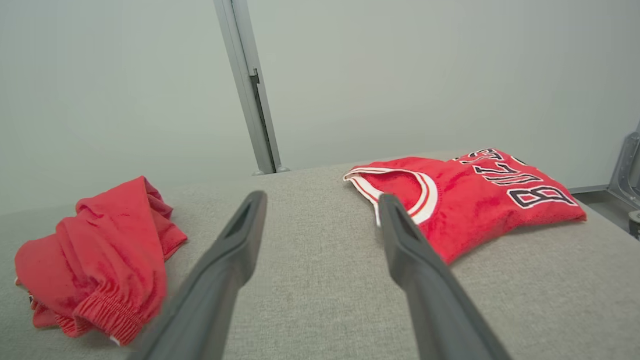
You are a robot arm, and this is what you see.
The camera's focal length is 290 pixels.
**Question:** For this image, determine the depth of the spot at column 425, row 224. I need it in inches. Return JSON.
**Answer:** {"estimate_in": 10.3}

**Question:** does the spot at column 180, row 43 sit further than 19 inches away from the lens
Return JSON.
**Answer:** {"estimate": true}

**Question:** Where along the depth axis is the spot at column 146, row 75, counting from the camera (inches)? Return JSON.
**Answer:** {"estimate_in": 25.8}

